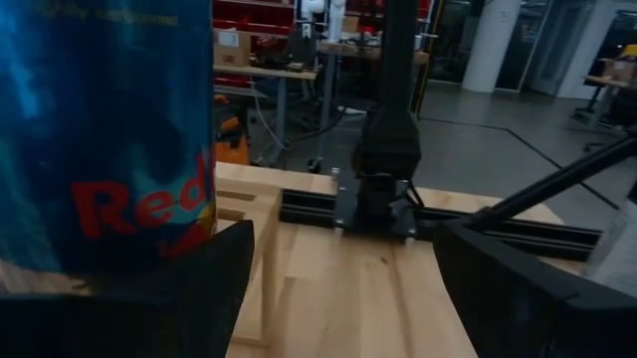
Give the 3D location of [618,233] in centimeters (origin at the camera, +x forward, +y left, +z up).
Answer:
(33.1, -30.9, -5.3)

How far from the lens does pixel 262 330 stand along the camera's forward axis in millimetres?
301

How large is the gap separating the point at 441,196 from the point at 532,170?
326.9 centimetres

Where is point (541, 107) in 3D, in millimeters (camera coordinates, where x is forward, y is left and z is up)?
(5622, -3896, 1312)

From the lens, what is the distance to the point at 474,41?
18.525 ft

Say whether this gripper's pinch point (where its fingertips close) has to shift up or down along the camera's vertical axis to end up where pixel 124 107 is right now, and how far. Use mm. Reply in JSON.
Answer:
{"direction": "up", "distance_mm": 39}

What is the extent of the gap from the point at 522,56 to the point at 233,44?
584.5cm

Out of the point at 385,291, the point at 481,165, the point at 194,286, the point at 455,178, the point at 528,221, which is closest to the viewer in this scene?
the point at 194,286

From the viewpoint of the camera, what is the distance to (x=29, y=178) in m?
0.09

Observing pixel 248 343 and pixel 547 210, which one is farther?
pixel 547 210

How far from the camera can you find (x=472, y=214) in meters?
0.49

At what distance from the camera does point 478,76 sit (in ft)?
18.88

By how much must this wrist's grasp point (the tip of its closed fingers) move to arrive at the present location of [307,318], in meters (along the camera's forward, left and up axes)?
(0.236, 0.025, -0.128)

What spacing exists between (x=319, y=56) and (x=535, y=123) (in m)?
4.03

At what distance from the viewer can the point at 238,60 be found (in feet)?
7.84

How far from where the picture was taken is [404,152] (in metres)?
0.43

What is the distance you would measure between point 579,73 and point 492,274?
7618mm

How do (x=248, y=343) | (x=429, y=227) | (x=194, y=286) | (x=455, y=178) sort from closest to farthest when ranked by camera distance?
(x=194, y=286) < (x=248, y=343) < (x=429, y=227) < (x=455, y=178)

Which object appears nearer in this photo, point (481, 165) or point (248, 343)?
point (248, 343)

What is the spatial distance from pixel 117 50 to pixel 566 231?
651 mm

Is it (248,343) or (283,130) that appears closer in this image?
(248,343)

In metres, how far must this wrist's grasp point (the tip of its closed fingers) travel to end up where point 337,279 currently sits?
0.31

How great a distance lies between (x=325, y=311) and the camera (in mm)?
356

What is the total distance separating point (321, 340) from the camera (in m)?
0.32

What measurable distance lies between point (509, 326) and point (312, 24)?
8.689 feet

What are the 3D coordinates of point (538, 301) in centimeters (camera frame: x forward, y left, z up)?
(6.4, -4.4, -2.4)

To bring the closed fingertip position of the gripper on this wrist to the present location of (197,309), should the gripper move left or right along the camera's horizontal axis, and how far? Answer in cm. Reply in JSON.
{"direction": "left", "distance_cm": 3.6}
